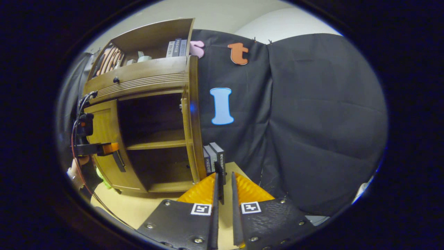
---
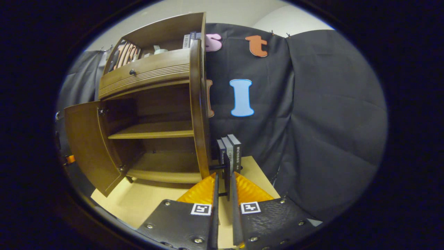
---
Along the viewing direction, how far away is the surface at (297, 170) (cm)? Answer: Its depth is about 78.2 cm.
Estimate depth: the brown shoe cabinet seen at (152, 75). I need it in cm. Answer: Estimated at 29.0 cm.
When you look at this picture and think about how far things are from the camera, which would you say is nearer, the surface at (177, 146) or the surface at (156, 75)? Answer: The surface at (156, 75) is the nearer one.
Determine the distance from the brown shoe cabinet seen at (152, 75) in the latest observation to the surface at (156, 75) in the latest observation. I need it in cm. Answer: Estimated: 1.5 cm.
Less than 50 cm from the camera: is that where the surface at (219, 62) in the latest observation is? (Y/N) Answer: N.
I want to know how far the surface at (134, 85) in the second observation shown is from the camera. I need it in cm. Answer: Roughly 28.1 cm.
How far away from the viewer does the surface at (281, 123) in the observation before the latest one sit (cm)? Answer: It's about 86.9 cm away.
